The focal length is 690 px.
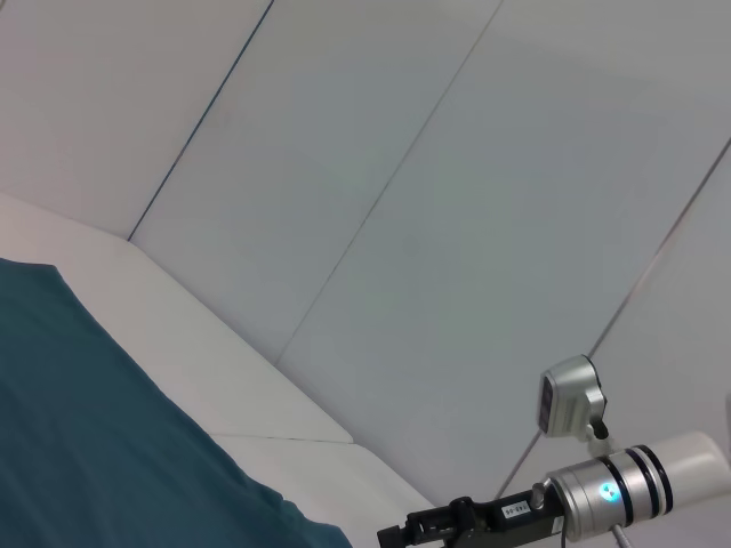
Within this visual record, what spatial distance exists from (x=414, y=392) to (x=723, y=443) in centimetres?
36.7

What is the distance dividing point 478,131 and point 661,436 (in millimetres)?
457

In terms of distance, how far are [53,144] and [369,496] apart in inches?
26.49

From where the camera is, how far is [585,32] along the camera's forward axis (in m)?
0.924

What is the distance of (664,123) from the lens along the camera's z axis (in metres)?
0.859

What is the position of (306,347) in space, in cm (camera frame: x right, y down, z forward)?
(-7.6, 10.2, 102.8)

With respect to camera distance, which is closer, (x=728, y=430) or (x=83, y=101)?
(x=728, y=430)

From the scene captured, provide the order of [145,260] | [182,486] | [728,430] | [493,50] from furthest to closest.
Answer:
[145,260] > [493,50] > [728,430] > [182,486]

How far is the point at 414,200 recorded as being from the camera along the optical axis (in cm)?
99.6

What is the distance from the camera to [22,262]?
78.8cm

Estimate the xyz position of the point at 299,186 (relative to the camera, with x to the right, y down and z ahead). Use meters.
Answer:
(-0.091, -0.144, 1.085)

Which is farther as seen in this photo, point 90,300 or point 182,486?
point 90,300

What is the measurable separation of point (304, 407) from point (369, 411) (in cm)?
9.1

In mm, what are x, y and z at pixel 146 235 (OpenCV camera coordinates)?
(-360, -73, 1190)

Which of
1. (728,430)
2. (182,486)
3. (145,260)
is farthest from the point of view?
(145,260)

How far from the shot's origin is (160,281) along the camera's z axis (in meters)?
1.079

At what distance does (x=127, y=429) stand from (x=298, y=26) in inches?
30.56

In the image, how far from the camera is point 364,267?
101.2 cm

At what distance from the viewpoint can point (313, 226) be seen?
106.2cm

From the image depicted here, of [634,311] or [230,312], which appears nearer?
[634,311]

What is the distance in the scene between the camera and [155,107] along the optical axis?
111.0 cm

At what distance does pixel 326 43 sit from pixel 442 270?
1.386 feet

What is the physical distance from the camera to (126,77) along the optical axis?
104.7 cm
